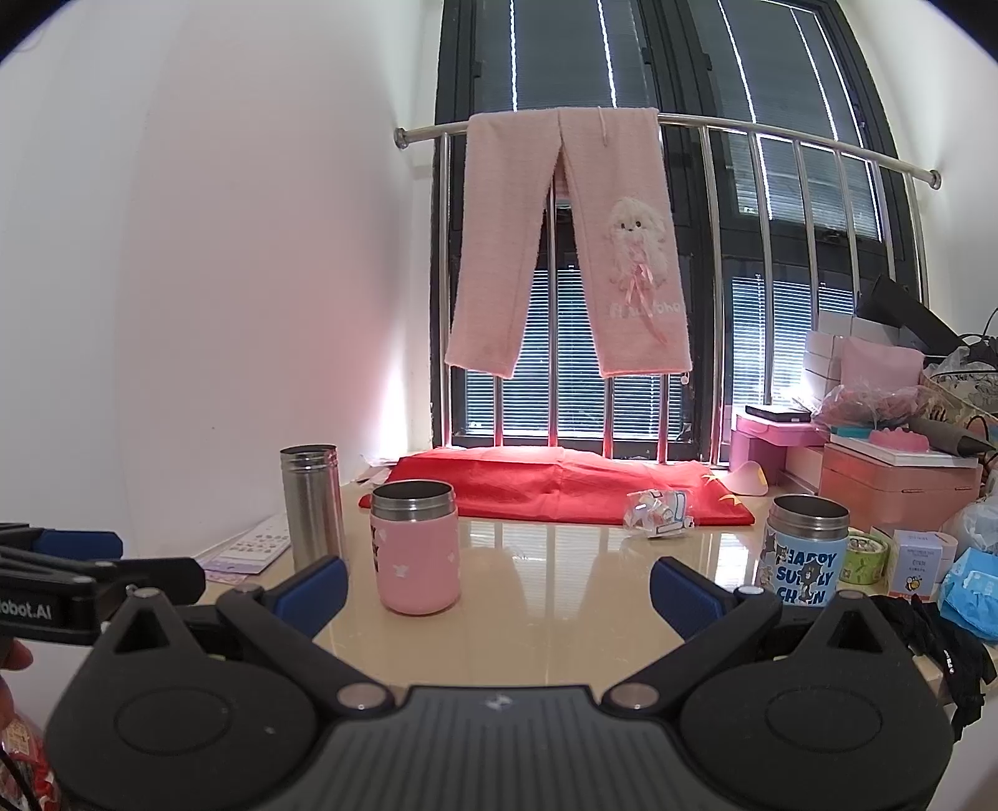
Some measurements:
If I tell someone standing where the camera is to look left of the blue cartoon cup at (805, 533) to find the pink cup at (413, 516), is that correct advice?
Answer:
yes
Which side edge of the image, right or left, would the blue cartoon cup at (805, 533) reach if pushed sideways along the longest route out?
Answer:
left
